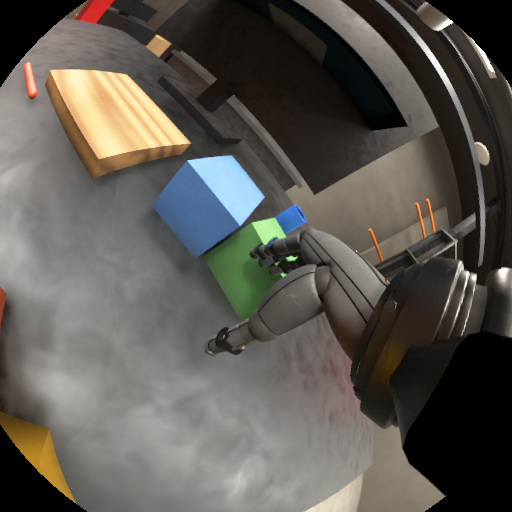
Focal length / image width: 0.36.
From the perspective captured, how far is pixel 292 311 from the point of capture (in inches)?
3.07

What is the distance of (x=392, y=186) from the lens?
3189mm

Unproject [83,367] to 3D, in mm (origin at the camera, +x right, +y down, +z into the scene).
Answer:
(-129, 83, 76)

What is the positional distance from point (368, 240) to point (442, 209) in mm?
2328

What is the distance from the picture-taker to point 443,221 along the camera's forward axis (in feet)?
9.560

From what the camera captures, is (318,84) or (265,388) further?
(318,84)

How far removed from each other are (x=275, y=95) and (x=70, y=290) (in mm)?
614

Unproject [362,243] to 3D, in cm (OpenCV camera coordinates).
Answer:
(270.2, -31.7, 414.6)

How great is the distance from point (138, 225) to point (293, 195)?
409.4 centimetres

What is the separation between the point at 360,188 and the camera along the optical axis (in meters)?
3.452

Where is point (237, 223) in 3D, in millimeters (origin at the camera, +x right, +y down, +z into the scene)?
(-19, -34, 189)

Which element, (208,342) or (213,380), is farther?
(213,380)

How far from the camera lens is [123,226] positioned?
0.159 metres

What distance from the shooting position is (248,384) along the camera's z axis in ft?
0.637

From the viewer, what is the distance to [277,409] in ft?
0.668

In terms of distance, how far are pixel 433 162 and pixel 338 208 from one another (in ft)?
9.488

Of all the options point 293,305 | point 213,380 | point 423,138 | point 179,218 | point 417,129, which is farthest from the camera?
point 423,138

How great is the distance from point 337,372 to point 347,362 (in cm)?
14.8

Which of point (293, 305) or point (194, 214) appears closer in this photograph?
point (293, 305)

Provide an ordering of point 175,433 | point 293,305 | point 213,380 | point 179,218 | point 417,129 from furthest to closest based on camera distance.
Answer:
point 417,129 → point 179,218 → point 213,380 → point 175,433 → point 293,305

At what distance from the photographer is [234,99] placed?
65.80 inches

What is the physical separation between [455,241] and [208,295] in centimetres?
325.5

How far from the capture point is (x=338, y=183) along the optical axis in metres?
3.531
